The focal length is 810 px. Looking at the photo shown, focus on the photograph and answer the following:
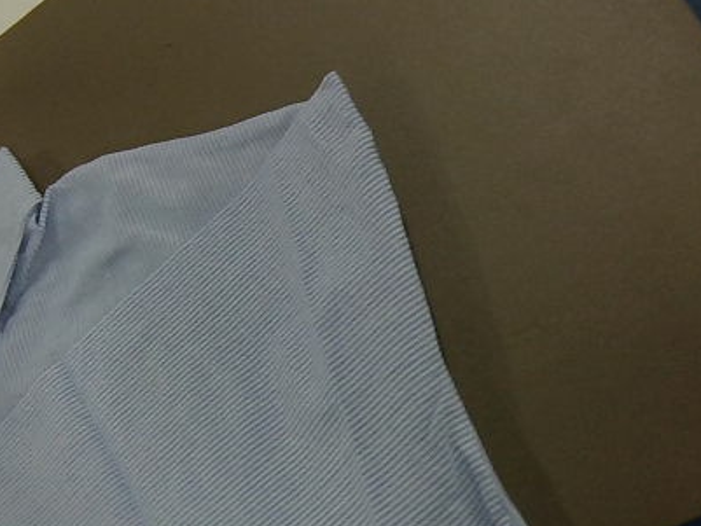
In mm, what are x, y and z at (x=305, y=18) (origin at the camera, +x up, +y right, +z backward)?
(120, -22, -405)

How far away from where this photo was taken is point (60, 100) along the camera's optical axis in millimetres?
451

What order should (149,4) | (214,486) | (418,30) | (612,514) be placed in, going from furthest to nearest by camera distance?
(149,4), (418,30), (214,486), (612,514)

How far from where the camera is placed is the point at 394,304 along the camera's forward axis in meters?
0.337

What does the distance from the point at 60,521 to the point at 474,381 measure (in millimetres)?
213

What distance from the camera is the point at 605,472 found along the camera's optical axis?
1.005 ft

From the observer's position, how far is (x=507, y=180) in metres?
0.349

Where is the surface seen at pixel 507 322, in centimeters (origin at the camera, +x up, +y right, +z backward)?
(-2.5, 6.5, -33.4)

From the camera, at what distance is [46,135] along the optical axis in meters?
0.449

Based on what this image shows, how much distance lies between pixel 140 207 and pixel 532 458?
228 millimetres

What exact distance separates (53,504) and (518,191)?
0.266 m

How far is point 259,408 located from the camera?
0.360 metres

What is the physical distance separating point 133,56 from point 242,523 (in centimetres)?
25.3

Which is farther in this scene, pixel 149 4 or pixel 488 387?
pixel 149 4

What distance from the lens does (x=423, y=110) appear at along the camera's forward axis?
37.1cm

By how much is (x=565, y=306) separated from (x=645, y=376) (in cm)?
4.1

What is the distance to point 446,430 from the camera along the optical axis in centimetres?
31.9

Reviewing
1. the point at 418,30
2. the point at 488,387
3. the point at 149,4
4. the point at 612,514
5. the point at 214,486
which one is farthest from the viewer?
the point at 149,4

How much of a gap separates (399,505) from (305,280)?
107 millimetres

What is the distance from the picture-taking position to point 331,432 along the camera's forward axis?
1.110ft

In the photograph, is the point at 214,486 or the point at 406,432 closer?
the point at 406,432

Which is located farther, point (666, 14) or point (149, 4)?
point (149, 4)

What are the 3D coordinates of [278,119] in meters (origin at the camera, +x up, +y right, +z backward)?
(0.069, -0.035, -0.397)
